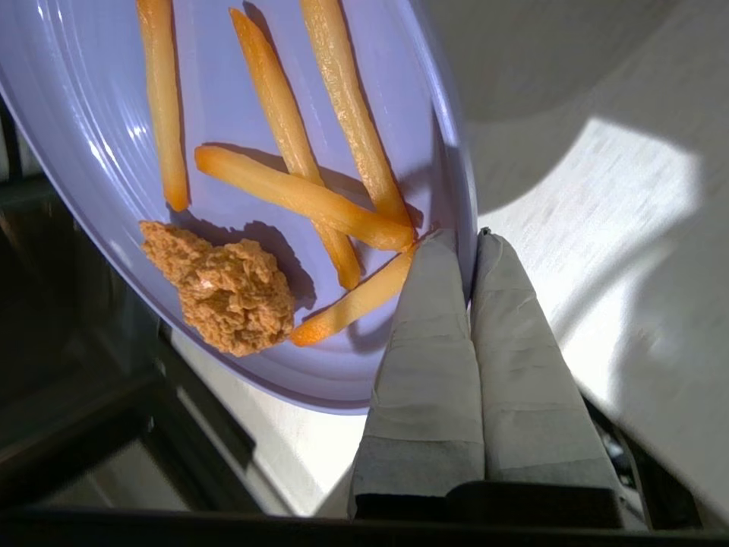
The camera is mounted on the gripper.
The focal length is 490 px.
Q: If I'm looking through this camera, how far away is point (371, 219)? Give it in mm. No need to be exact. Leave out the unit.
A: 165
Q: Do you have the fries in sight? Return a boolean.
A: True
